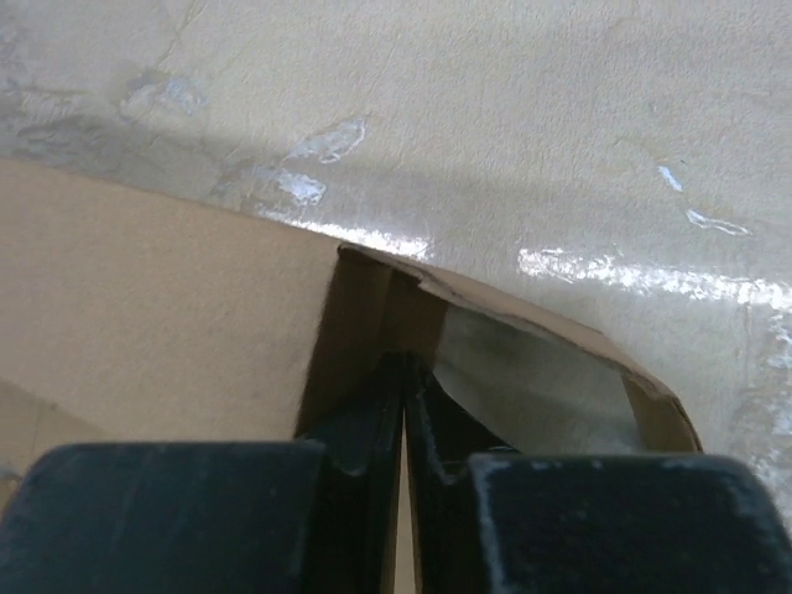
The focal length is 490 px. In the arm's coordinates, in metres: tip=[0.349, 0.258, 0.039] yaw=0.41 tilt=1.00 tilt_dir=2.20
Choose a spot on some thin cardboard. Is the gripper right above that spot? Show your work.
Thin cardboard: at (163, 318)
Where the gripper would land: (401, 363)
Gap right in the picture ≈ -0.025 m
Gap up in the picture ≈ 0.011 m
Picture right, in the arm's axes = (cos(yaw), sin(yaw)) = (cos(0.41), sin(0.41)) = (0.917, 0.399)
Picture up, in the arm's axes = (-sin(yaw), cos(yaw)) = (-0.399, 0.917)
Move = gap right × picture right + gap up × picture up = -0.025 × (0.917, 0.399) + 0.011 × (-0.399, 0.917) = (-0.027, 0.000) m
New position = tip + move = (0.349, 0.258) + (-0.027, 0.000) = (0.322, 0.258) m
Length of the move = √((-0.027)² + 0.000²) = 0.027 m
Lined up (within 0.02 m)? 0.027 ≥ 0.02, so no
